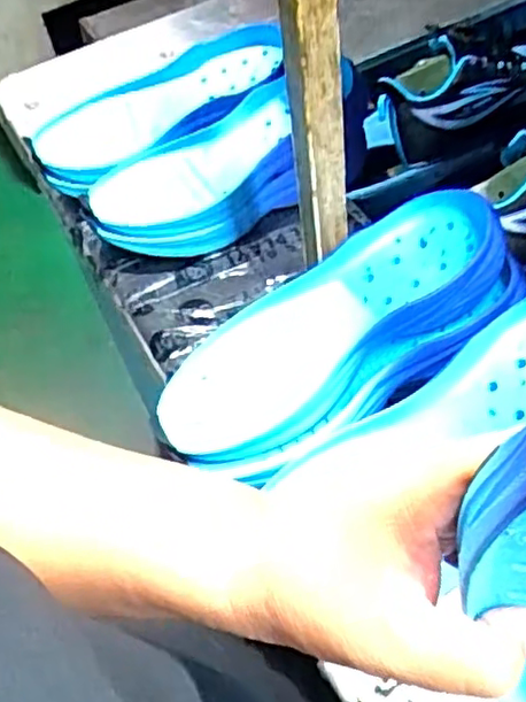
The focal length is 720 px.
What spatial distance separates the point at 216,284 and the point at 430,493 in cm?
45.2

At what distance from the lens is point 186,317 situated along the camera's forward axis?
61.6 centimetres

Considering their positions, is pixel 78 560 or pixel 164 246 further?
pixel 164 246

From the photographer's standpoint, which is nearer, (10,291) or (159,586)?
(159,586)

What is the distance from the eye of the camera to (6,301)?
6.269 feet

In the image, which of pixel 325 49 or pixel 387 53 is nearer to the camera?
pixel 325 49

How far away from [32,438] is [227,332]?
229mm

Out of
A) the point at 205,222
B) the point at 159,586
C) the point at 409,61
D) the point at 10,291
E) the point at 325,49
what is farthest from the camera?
the point at 10,291

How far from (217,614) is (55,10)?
1.675 metres

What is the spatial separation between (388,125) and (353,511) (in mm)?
684

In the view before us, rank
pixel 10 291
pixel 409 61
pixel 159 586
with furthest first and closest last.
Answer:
pixel 10 291 → pixel 409 61 → pixel 159 586

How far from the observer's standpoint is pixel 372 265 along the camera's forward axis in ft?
1.681

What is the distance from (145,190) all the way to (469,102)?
14.73 inches

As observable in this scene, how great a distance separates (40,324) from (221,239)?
134.7cm

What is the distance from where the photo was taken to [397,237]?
20.12 inches

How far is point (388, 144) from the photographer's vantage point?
851 millimetres

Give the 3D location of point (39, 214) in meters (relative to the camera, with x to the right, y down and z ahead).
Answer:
(-0.563, -0.342, 1.891)

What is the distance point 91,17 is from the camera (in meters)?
1.666

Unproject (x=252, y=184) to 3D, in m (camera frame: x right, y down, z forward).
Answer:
(-0.009, -0.144, 0.647)

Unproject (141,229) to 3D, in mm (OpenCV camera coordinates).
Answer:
(-104, -104, 639)

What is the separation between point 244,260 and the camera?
2.167 feet

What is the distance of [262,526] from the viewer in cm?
25.8

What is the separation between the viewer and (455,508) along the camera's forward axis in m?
0.209
